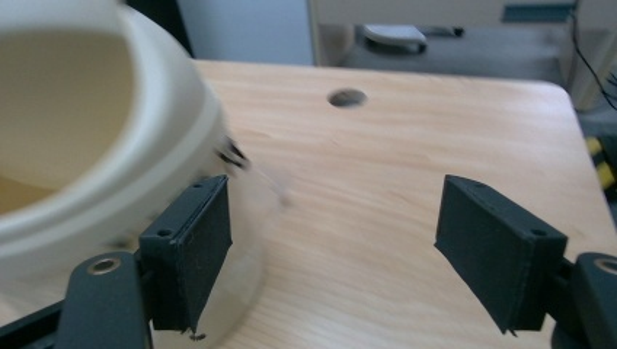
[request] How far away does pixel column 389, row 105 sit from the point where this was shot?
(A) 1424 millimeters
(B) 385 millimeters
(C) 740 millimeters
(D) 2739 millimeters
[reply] B
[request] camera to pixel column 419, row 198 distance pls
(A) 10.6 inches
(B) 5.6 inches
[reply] A
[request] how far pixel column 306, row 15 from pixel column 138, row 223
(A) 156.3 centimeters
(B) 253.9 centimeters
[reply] A
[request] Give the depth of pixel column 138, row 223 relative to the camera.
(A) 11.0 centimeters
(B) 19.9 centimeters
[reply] A
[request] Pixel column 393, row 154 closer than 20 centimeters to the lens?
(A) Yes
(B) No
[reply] B
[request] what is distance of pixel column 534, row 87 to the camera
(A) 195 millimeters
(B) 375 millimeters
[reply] B
